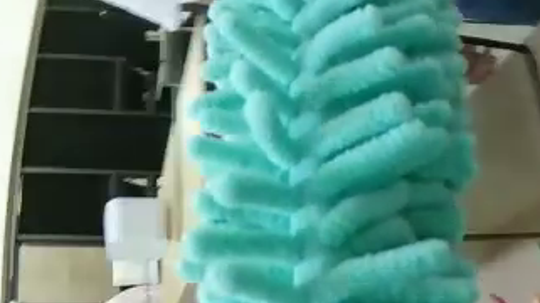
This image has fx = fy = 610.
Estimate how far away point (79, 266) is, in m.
5.472
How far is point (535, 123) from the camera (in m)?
0.591
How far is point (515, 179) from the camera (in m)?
0.622
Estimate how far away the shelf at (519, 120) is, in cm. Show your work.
Real size: about 20.6 cm
Edge pixels: (516, 44), (524, 237)
Apparent size = sqrt((524 - 516)^2 + (237 - 44)^2) = 193 px
Depth = focal length * real size / apparent size = 610 * 20.6 / 193 = 65.1 cm
